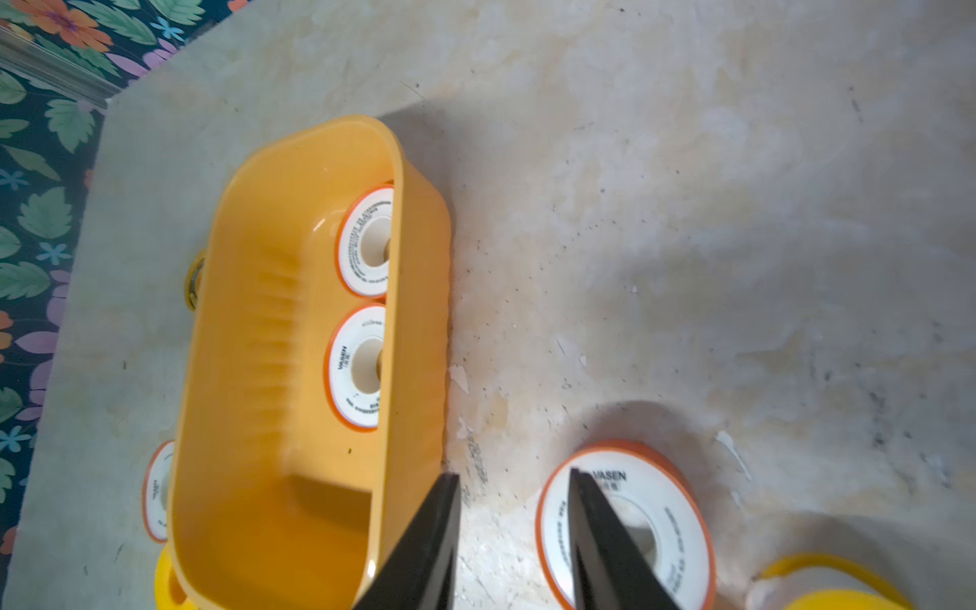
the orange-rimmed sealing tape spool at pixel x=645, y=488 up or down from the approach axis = down
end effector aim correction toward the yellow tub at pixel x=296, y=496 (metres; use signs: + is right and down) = -0.15, 0.14
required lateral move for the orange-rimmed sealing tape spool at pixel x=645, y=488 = right
